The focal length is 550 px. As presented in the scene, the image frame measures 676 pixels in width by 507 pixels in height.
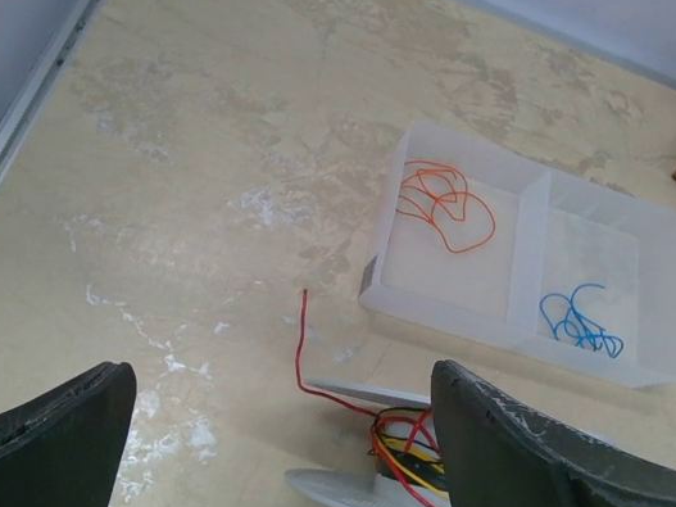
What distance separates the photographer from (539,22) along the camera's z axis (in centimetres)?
69.4

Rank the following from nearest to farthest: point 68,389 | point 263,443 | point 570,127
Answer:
point 68,389
point 263,443
point 570,127

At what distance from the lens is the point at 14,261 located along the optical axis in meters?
0.434

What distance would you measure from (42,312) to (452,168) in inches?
15.76

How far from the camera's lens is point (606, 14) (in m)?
0.682

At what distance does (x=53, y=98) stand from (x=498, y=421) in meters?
0.519

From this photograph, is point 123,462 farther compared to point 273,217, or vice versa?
point 273,217

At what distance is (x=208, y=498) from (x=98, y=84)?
1.254ft

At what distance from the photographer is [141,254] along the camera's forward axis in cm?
46.3

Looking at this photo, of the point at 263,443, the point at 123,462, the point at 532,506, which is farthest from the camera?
the point at 263,443

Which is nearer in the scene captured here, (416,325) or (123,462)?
(123,462)

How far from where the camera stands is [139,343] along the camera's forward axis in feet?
1.430

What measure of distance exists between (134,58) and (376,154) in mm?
254

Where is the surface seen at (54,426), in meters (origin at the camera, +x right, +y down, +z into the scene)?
(-0.052, 0.031, 0.096)

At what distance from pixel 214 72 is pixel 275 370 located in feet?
0.984

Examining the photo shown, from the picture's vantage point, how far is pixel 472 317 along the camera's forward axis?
46.6 cm

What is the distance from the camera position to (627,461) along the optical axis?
3.26 inches

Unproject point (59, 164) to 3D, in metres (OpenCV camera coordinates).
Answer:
(-0.244, -0.078, 0.473)

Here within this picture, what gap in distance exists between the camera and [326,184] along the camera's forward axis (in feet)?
1.751

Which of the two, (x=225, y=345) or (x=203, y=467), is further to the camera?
(x=225, y=345)

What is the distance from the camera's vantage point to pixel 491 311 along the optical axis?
1.727 ft

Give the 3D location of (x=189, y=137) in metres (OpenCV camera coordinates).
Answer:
(-0.140, -0.108, 0.515)

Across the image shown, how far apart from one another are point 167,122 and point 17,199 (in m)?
0.149
